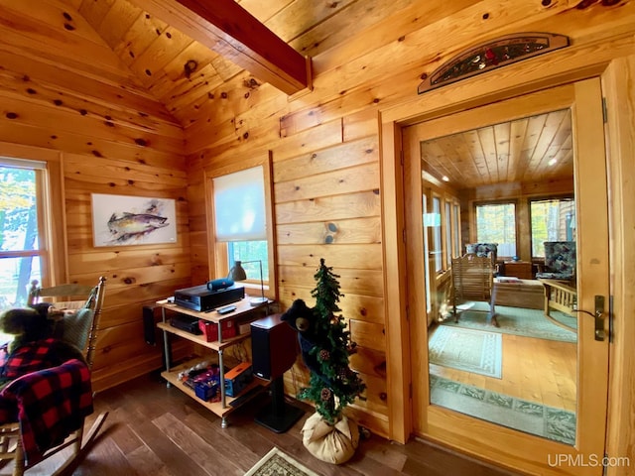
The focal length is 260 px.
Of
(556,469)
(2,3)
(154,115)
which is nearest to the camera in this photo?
(556,469)

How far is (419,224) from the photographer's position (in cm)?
161

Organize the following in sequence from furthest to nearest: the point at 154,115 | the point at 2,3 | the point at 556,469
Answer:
the point at 154,115, the point at 2,3, the point at 556,469

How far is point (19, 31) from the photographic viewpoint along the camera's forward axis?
197cm

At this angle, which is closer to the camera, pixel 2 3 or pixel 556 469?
pixel 556 469

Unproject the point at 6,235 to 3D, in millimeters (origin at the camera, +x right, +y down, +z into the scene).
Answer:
(-2412, -19, 1979)

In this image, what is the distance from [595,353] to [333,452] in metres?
1.42

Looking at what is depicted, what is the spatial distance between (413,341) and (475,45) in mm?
1712

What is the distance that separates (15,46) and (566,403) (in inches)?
171

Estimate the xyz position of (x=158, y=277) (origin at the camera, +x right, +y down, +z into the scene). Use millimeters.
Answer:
(-1724, 424, 2762)

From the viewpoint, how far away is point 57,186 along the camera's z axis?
85.0 inches

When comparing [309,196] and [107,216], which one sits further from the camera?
[107,216]

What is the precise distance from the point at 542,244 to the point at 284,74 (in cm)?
190

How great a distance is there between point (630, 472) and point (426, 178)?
163 cm

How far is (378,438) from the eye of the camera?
1656mm

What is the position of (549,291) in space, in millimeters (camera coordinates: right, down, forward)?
(1238, 284, 1363)

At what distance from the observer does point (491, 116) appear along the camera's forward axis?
4.51 feet

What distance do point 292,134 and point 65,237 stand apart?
83.8 inches

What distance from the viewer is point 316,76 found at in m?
1.88

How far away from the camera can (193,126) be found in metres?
2.85

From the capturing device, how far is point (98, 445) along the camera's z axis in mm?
1676

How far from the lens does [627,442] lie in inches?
43.6

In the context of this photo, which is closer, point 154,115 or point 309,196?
point 309,196
